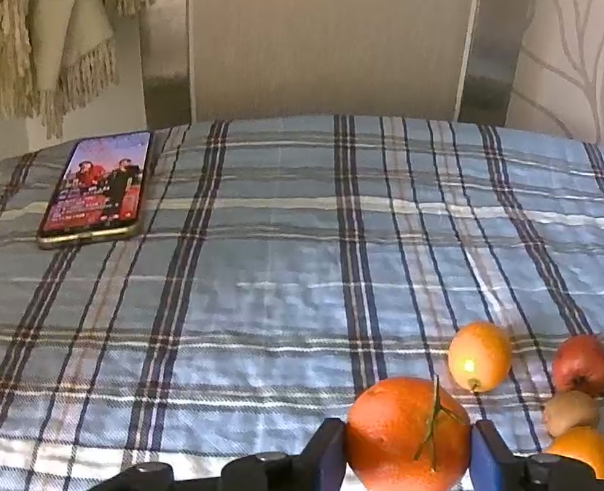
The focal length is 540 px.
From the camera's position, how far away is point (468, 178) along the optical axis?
420 mm

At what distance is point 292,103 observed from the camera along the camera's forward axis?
564mm

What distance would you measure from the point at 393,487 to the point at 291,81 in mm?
483

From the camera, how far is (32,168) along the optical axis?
0.447 meters

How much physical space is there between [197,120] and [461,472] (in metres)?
0.515

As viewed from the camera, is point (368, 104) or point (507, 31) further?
point (368, 104)

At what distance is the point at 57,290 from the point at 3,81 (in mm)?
246

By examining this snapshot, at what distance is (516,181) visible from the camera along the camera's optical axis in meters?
0.423

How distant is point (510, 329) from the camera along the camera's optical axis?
28.0cm

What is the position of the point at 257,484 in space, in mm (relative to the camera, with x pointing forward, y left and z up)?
(90, 9, -41)

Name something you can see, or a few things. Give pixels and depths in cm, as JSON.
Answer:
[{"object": "orange", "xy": [406, 449], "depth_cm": 13.0}, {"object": "plaid-covered worktop", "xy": [264, 285], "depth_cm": 31.5}]

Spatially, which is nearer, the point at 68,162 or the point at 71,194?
the point at 71,194

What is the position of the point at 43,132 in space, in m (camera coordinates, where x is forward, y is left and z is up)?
(0.517, 0.273, 0.121)

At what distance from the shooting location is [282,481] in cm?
10.0

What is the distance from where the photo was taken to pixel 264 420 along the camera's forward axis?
0.770 feet

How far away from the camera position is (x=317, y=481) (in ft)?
0.334

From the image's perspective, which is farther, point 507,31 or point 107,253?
point 507,31

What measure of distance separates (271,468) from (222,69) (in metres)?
0.507
